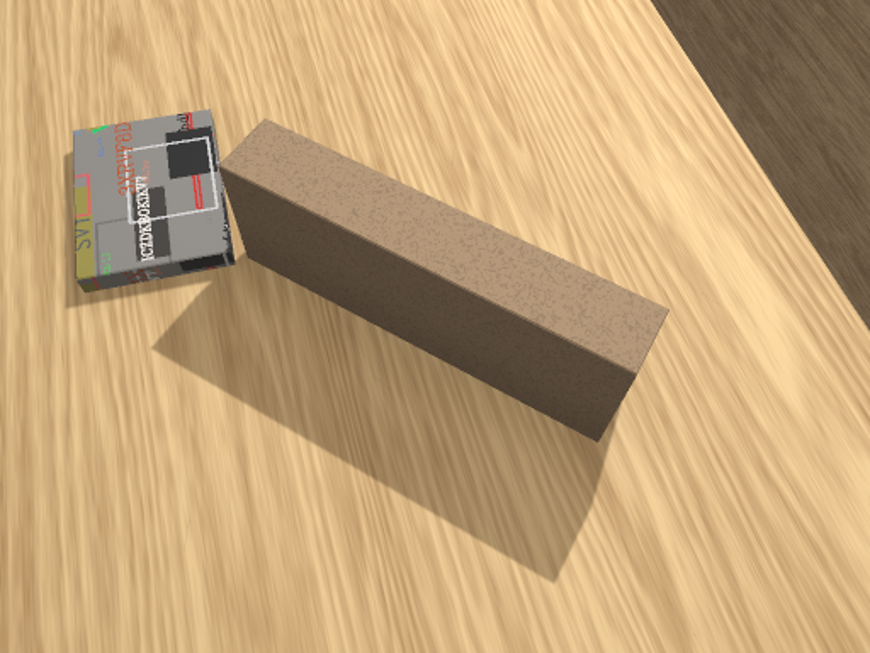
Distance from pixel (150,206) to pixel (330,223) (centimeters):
15
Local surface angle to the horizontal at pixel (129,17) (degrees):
0
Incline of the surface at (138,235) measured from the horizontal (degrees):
0
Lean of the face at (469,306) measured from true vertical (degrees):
0
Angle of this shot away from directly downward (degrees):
30
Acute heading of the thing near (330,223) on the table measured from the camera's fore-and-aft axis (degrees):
62
